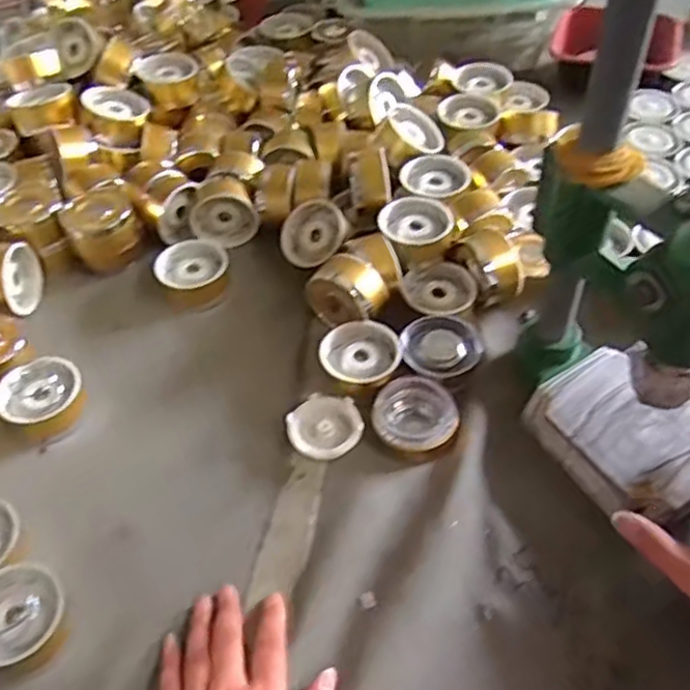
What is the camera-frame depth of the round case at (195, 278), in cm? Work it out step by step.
Edge pixels: (152, 272), (228, 272)
True span across the view ≈ 7.6 cm
Span in pixels = 228 - 152 = 76 px
Focal length ≈ 720 px
Depth = focal length · true span / span in pixels = 720 · 7.6 / 76 = 72.0 cm
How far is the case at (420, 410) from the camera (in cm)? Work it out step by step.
Edge pixels: (370, 416), (459, 416)
True span across the view ≈ 7.3 cm
Span in pixels = 459 - 370 = 89 px
Depth = focal length · true span / span in pixels = 720 · 7.3 / 89 = 59.1 cm
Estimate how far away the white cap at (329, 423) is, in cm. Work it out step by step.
Edge pixels: (285, 425), (364, 426)
True span across the view ≈ 6.6 cm
Span in pixels = √((364 - 285)² + (426 - 425)²) = 79 px
Depth = focal length · true span / span in pixels = 720 · 6.6 / 79 = 60.2 cm
